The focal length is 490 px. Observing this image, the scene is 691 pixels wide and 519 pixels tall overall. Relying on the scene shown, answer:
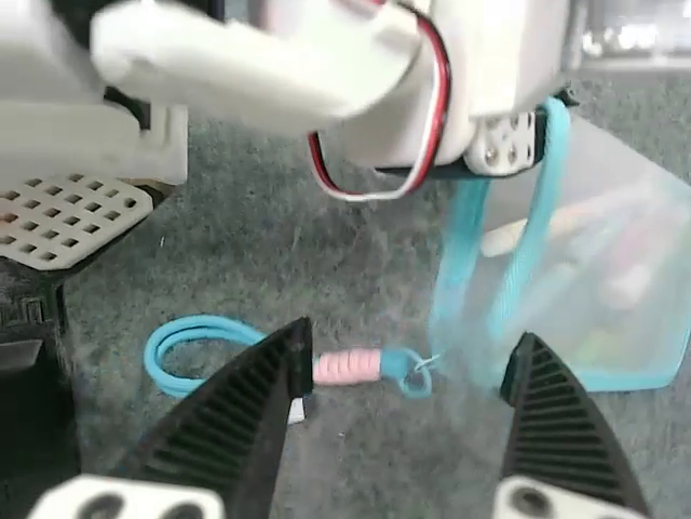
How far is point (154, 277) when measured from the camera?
0.246 metres

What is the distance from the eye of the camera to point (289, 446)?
10.10 inches

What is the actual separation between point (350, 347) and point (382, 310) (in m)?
0.027

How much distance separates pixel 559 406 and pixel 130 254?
0.701 feet

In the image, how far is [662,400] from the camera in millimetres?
307

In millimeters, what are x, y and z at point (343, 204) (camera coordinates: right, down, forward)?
(-6, -30, 268)

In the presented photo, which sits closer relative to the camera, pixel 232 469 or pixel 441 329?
pixel 232 469

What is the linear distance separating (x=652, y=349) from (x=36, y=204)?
0.359 m

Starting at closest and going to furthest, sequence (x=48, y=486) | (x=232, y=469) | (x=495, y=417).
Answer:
(x=232, y=469)
(x=48, y=486)
(x=495, y=417)

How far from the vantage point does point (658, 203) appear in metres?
0.314

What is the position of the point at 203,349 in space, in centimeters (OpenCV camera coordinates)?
(-7.8, 4.6, 24.9)

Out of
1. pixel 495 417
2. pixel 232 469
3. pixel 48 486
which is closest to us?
pixel 232 469

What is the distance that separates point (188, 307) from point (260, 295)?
1.44 inches

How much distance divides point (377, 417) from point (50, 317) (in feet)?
0.562

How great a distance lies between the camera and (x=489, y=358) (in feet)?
0.928

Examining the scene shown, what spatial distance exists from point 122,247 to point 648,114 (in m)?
0.323

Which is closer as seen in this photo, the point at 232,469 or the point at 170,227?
the point at 232,469

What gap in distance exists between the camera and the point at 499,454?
28.2 cm

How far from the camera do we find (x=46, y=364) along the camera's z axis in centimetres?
23.0

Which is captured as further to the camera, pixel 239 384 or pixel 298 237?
pixel 298 237

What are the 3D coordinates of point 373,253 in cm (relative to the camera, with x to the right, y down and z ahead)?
(1.0, -0.4, 27.0)

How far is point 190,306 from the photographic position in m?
0.249

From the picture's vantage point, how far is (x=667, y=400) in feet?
1.009
